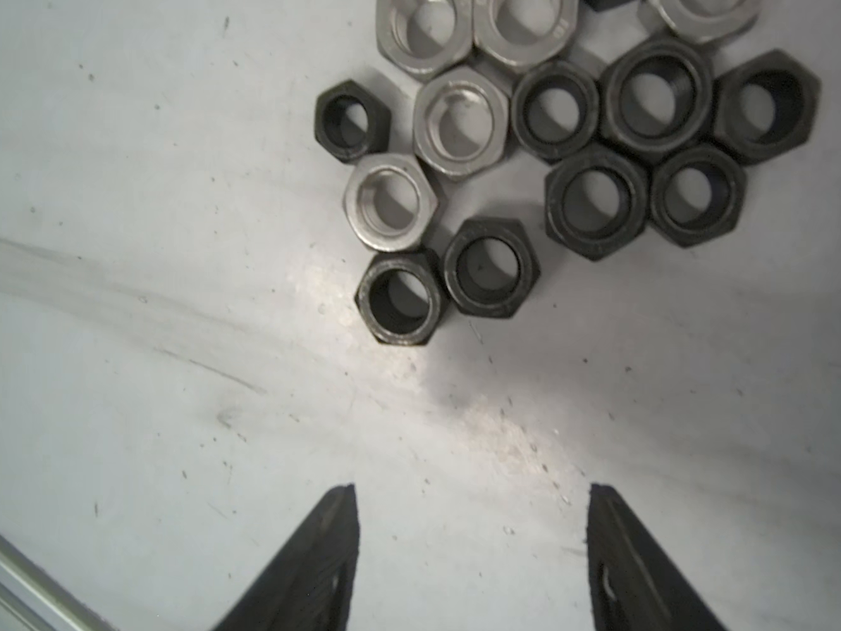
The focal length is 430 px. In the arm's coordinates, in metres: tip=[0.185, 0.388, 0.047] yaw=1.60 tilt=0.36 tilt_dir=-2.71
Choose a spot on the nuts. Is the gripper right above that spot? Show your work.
Nuts: pixel (610, 99)
Going straight down, the gripper lands at: (496, 434)
Error right in the image ≈ 0.027 m
Error up in the image ≈ 0.086 m
Image right, in the arm's axes = (cos(yaw), sin(yaw)) = (cos(1.60), sin(1.60)) = (-0.029, 1.000)
Image up, in the arm's axes = (-sin(yaw), cos(yaw)) = (-1.000, -0.029)
Move = error right × image right + error up × image up = 0.027 × (-0.029, 1.000) + 0.086 × (-1.000, -0.029) = (-0.087, 0.025) m
Target = tip + move = (0.185, 0.388) + (-0.087, 0.025) = (0.098, 0.413) m
Distance to move = √((-0.087)² + 0.025²) = 0.091 m
Lined up (within 0.02 m)? 0.091 ≥ 0.02, so no
